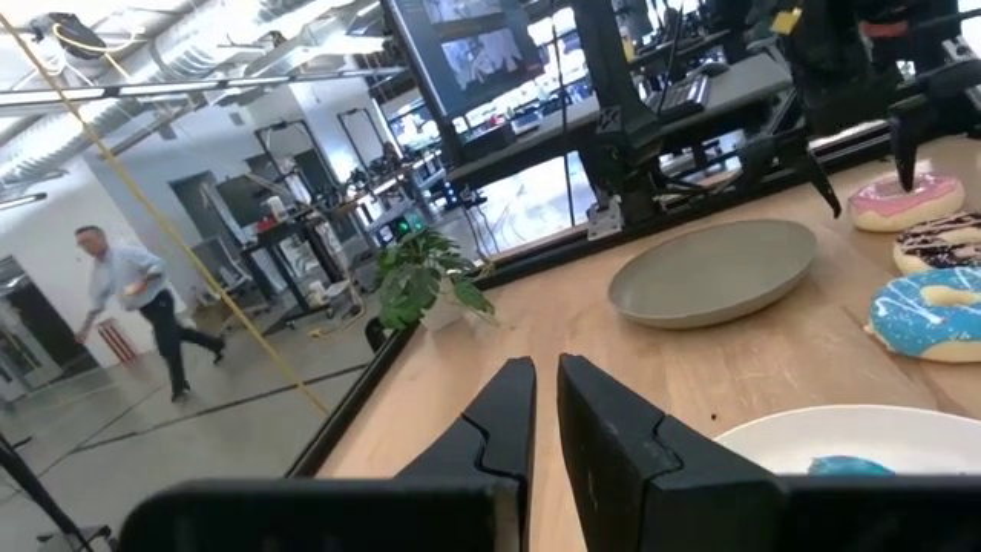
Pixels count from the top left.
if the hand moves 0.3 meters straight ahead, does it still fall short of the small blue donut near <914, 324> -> no
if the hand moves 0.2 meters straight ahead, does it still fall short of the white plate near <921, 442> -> no
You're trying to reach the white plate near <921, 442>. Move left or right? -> right
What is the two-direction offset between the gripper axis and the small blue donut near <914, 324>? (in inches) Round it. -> 10 inches to the right; 3 inches down
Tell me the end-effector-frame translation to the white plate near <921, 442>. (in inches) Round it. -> 8 inches to the right; 4 inches down; 4 inches forward
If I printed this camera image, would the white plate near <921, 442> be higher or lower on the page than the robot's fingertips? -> lower
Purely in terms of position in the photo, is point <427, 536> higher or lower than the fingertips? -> lower
